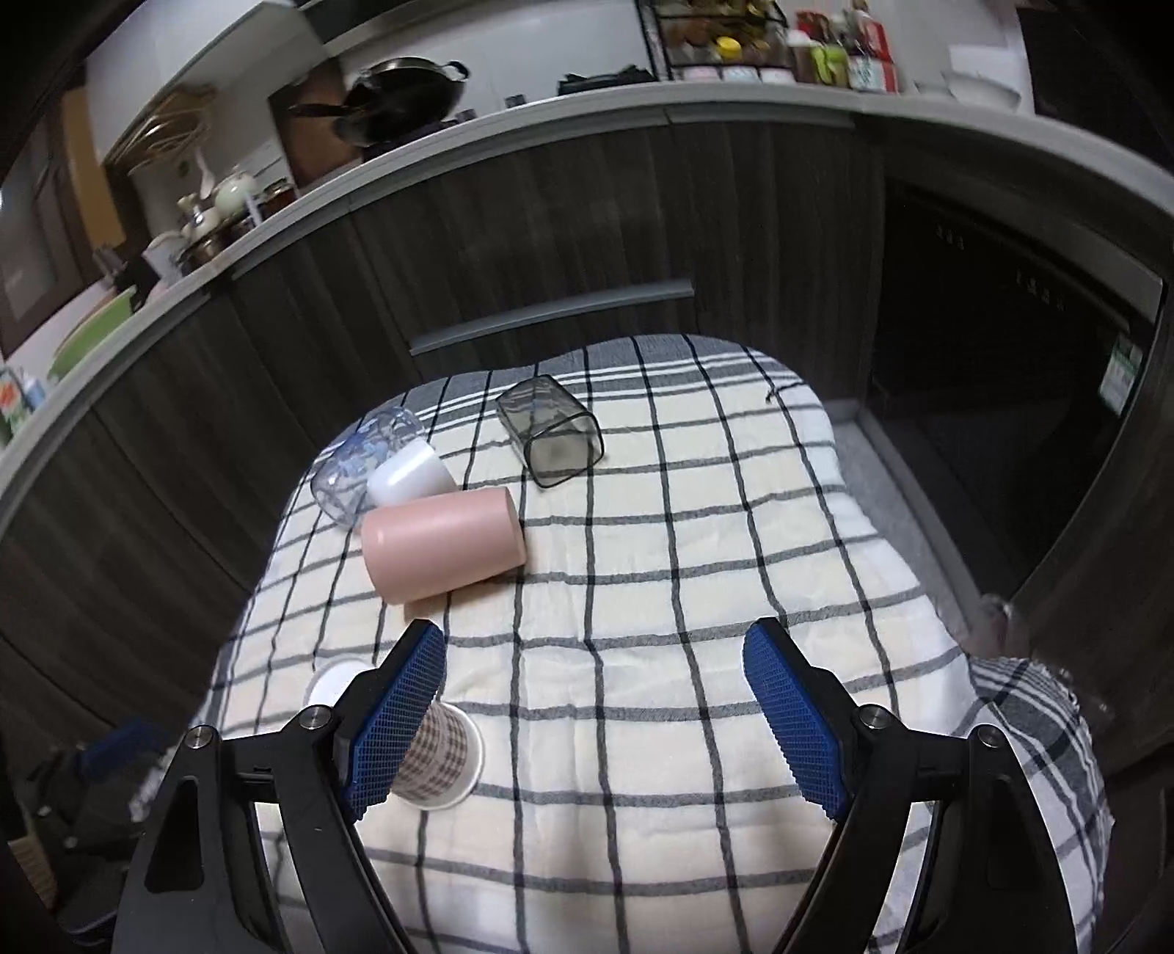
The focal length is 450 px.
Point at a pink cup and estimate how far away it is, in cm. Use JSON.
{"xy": [450, 541], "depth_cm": 28.8}
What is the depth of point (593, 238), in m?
0.716
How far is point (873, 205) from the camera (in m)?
0.602
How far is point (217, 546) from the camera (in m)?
0.668
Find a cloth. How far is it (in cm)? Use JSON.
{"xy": [633, 813], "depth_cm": 19.7}
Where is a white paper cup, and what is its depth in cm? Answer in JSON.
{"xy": [413, 472], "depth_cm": 34.2}
